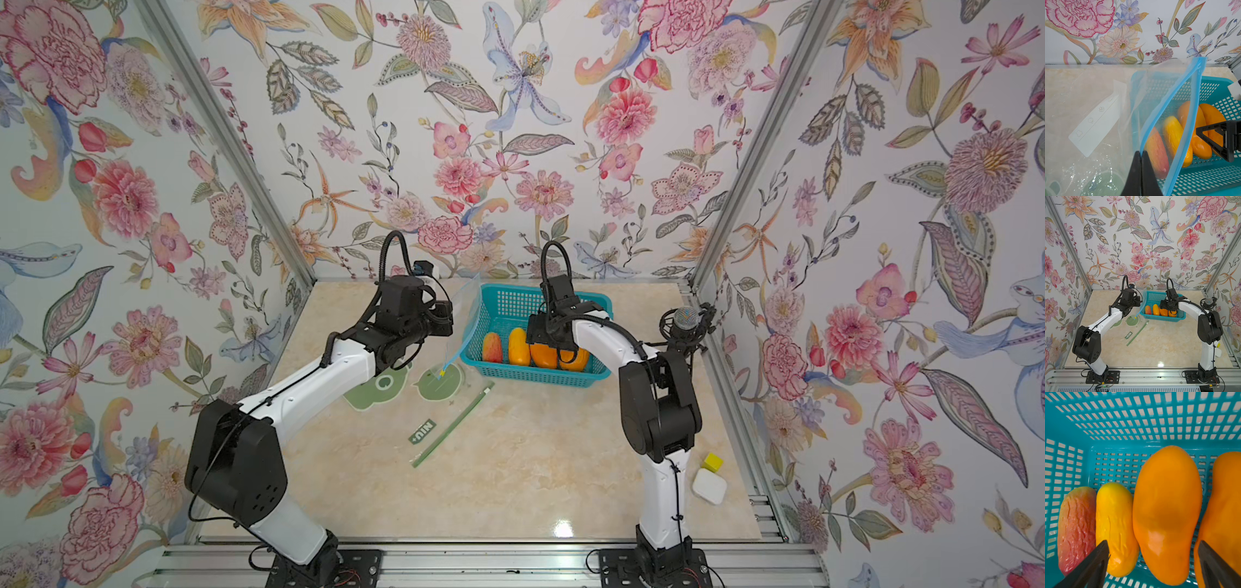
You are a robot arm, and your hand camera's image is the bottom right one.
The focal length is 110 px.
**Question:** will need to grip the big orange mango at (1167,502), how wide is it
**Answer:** Approx. 2.8 inches.

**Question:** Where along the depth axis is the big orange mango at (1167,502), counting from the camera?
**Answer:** Approx. 4.1 inches.

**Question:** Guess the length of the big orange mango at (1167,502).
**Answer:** Approx. 5.3 inches.

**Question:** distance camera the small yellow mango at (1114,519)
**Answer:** Approx. 5.0 inches.

